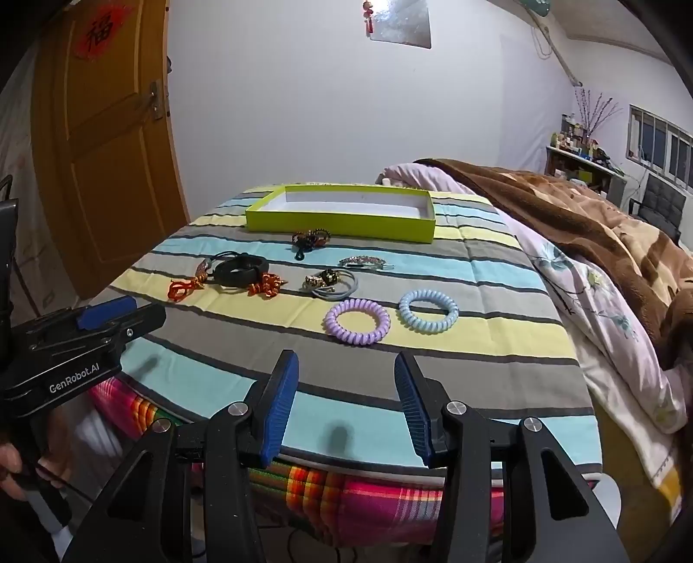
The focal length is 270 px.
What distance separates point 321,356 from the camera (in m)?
0.195

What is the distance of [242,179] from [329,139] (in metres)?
0.518

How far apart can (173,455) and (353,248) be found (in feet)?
0.993

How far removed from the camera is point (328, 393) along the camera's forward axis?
0.551 feet

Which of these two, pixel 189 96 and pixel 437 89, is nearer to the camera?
pixel 189 96

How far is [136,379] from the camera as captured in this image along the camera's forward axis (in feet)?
0.541

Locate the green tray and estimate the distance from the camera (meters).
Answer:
(338,223), 0.350 meters

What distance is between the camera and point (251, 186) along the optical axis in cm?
131.9

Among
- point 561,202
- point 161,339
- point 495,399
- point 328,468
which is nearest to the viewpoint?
point 328,468

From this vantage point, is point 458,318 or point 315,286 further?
point 315,286

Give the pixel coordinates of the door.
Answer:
(108, 152)

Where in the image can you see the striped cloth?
[433, 347]

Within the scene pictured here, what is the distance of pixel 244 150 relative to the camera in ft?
3.915

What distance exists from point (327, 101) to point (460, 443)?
151.2 centimetres

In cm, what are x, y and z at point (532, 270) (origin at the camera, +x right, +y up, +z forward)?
(24.2, 2.7, 28.1)

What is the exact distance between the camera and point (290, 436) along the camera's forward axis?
0.463 feet

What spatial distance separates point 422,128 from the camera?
133.9 centimetres

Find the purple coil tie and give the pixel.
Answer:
[357, 322]

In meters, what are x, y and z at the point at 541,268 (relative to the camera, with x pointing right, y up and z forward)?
(0.367, 0.042, 0.396)

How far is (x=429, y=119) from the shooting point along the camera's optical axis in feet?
4.305

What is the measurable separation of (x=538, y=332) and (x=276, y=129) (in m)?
1.422
